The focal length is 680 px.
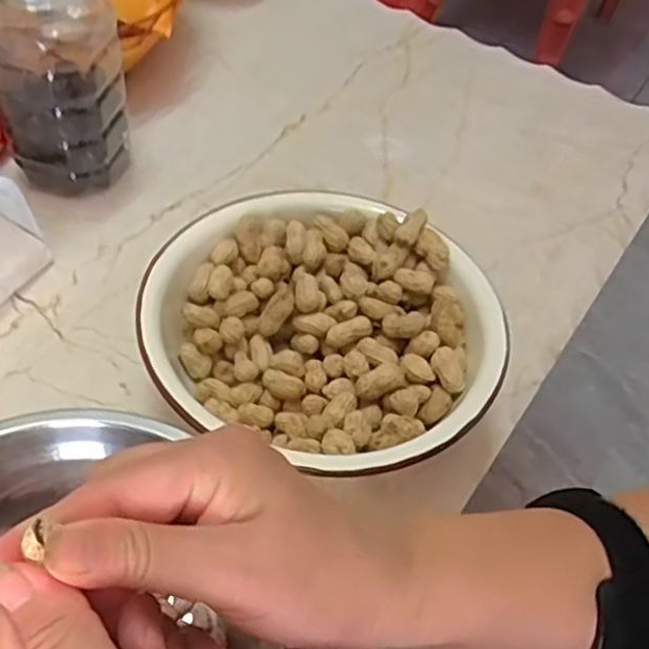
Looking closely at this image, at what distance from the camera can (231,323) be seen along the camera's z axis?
38.5 cm

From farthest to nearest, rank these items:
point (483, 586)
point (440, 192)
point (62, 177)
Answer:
1. point (440, 192)
2. point (62, 177)
3. point (483, 586)

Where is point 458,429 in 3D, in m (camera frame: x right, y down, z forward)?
(0.064, 0.052, 0.332)

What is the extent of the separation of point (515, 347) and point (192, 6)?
1.559 feet

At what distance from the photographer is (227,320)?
0.386m

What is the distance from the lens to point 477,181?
568mm

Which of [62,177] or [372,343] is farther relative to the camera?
[62,177]

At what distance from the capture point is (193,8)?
69.8cm

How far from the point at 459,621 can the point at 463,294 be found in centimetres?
21.6

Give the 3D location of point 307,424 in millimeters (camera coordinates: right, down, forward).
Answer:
(-9, 52, 346)

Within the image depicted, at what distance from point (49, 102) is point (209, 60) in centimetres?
23.5

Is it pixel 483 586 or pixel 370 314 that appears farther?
pixel 370 314

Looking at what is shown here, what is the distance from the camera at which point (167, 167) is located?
1.766 feet

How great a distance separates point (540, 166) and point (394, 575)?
45.3cm

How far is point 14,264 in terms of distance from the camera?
16.90 inches

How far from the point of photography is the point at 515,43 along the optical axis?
2134 millimetres

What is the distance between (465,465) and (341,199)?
17.8 centimetres

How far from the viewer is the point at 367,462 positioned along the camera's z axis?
12.42 inches

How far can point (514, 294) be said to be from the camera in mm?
488

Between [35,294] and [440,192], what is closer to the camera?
[35,294]

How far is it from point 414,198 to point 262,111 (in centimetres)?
14.9

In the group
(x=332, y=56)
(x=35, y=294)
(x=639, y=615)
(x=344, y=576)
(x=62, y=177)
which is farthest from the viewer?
(x=332, y=56)

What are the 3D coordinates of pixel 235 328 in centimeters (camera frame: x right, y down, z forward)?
(-5.1, 0.3, 38.5)
